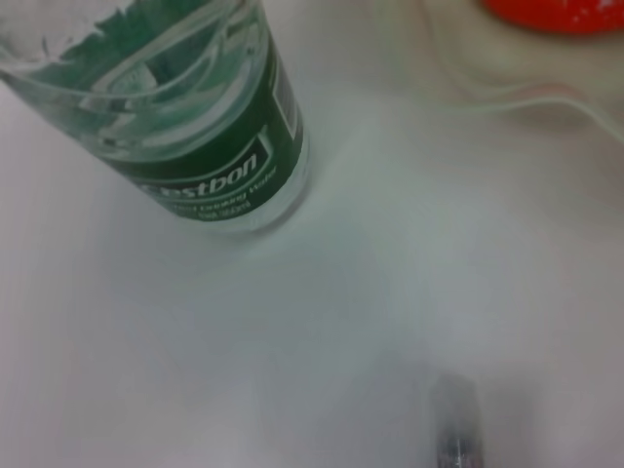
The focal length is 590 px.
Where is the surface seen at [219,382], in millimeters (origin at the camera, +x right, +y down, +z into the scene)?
(-34, 51, 207)

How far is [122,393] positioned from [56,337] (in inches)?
1.33

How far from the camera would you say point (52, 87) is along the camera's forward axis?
0.115 meters

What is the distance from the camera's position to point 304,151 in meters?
0.200

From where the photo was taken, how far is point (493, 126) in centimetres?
21.7

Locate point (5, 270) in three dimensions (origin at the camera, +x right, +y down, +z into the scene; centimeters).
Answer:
(-12.0, 1.4, 22.9)

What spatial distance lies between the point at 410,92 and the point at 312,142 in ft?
0.138

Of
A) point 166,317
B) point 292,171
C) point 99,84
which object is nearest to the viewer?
point 99,84

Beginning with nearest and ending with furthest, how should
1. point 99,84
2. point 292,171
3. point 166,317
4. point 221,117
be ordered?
point 99,84 < point 221,117 < point 292,171 < point 166,317

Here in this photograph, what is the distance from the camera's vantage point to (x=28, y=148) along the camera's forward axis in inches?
9.53

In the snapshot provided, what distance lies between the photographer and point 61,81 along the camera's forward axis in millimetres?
114

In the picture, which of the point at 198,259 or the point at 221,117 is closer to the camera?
the point at 221,117

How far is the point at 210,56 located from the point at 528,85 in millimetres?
138

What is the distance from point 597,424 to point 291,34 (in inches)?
7.07

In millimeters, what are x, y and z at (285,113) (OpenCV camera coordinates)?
(-10, -35, 170)

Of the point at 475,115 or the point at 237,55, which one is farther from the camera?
the point at 475,115

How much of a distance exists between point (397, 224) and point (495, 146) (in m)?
0.046

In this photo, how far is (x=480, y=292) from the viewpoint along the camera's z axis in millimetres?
203

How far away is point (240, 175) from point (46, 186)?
0.111 meters

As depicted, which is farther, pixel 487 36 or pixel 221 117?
pixel 487 36

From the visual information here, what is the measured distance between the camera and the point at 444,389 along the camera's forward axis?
0.196 m

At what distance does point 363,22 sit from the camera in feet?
0.774

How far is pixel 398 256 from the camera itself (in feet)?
0.688
